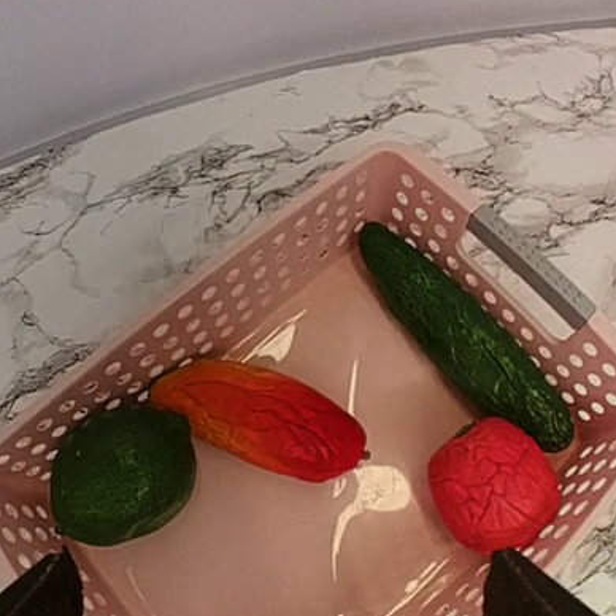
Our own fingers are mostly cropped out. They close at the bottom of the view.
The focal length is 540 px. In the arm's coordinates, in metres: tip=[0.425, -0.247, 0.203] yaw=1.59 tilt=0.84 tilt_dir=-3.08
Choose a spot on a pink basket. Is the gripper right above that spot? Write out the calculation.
Pink basket: at (235, 281)
Where the gripper would land: (303, 549)
Error right in the image ≈ -0.028 m
Error up in the image ≈ 0.133 m
Image right, in the arm's axes = (cos(yaw), sin(yaw)) = (cos(1.59), sin(1.59)) = (-0.019, 1.000)
Image up, in the arm's axes = (-sin(yaw), cos(yaw)) = (-1.000, -0.019)
Move = error right × image right + error up × image up = -0.028 × (-0.019, 1.000) + 0.133 × (-1.000, -0.019) = (-0.132, -0.031) m
Goal = tip + move = (0.425, -0.247) + (-0.132, -0.031) = (0.293, -0.278) m
Distance to move = √((-0.132)² + (-0.031)²) = 0.136 m
Lined up (within 0.02 m)? 0.136 ≥ 0.02, so no
